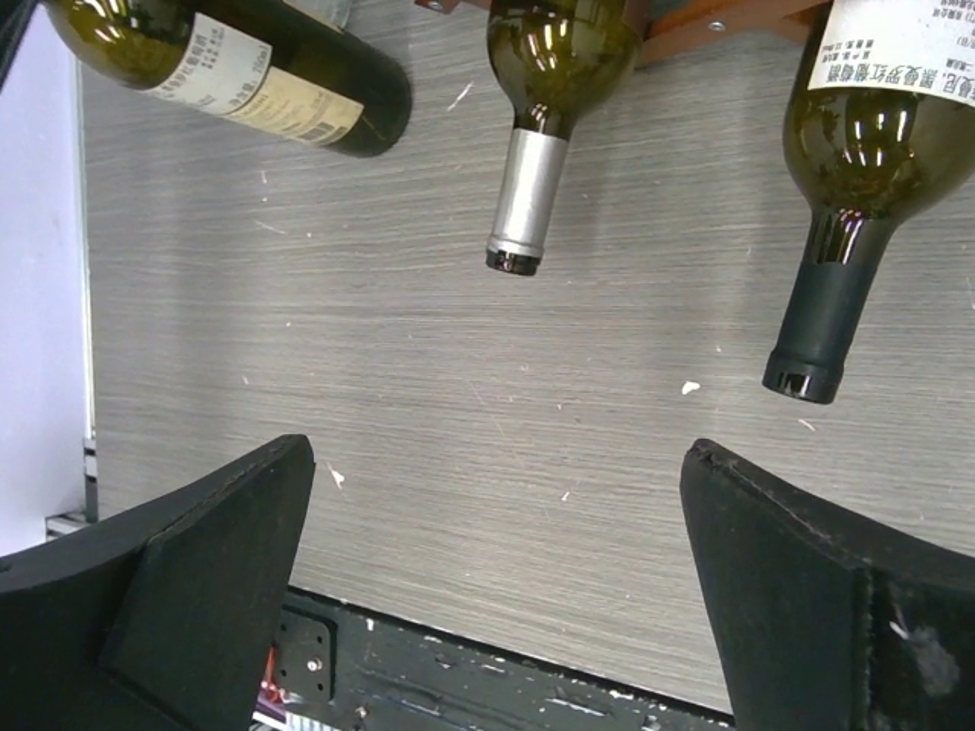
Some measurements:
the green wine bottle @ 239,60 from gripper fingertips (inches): 11.2
